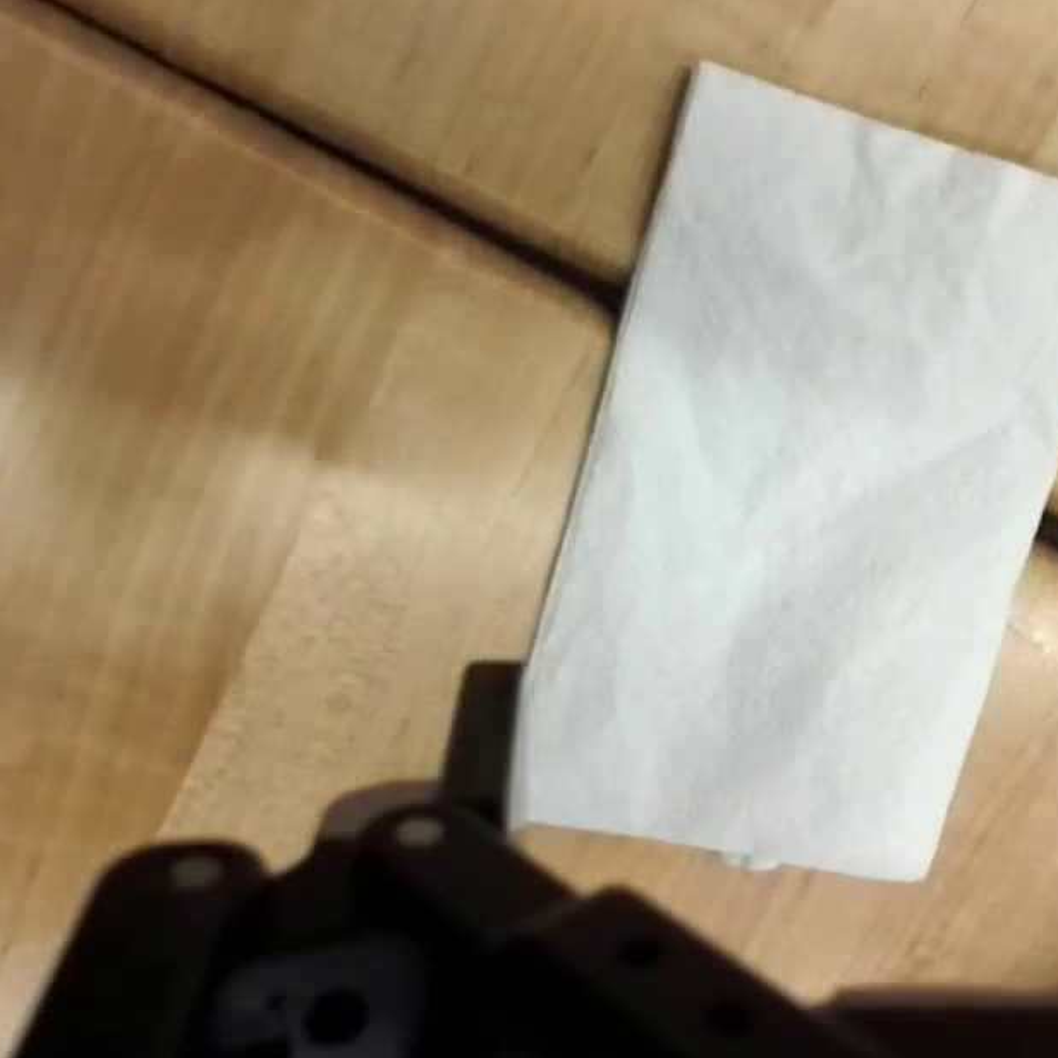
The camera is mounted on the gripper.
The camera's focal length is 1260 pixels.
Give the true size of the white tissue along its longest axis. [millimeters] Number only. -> 146
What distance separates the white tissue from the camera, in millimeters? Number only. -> 234
